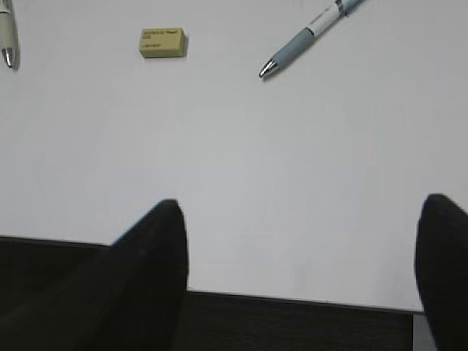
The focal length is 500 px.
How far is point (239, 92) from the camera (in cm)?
37.5
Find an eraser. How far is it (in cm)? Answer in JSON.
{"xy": [164, 42], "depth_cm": 38.6}
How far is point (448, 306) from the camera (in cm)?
10.1
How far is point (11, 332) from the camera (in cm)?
6.9
